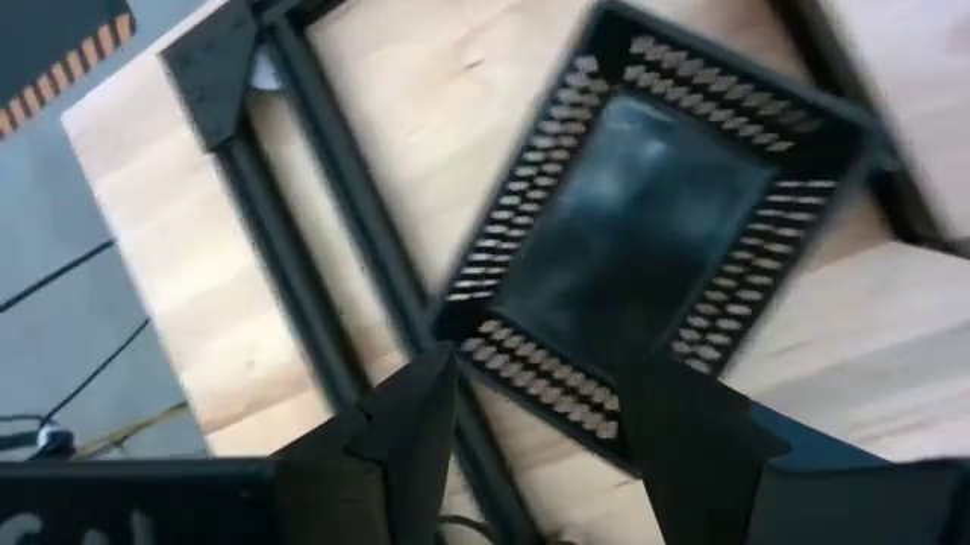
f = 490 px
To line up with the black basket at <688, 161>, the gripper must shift right.
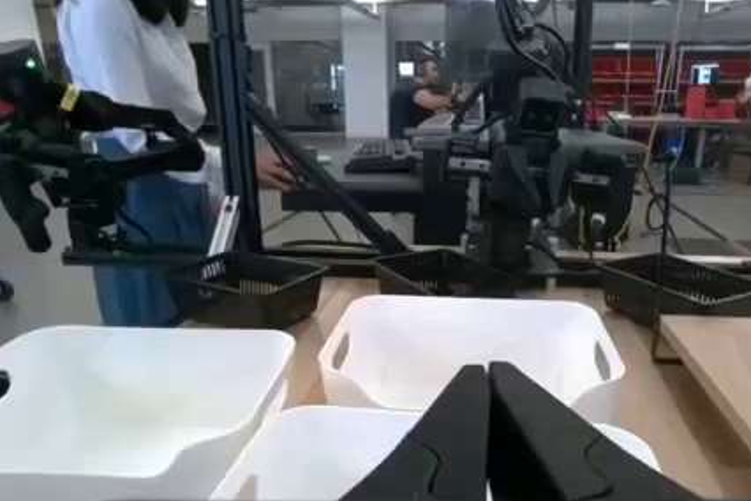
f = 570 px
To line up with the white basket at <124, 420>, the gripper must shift left.
